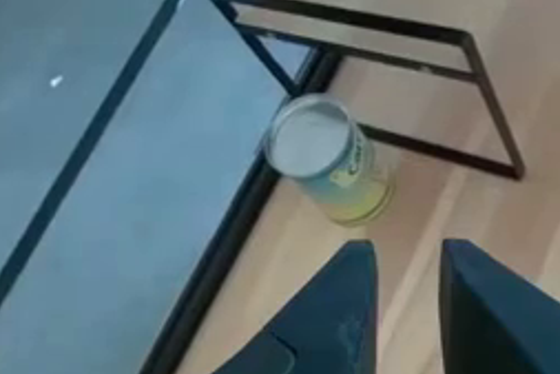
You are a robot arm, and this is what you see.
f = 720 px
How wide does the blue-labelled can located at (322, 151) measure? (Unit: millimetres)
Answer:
Around 58 millimetres, I'd say.
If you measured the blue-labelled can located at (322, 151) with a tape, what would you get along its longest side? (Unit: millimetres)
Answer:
113 millimetres.
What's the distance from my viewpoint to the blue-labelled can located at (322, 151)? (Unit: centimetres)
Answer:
Its depth is about 51.5 centimetres.
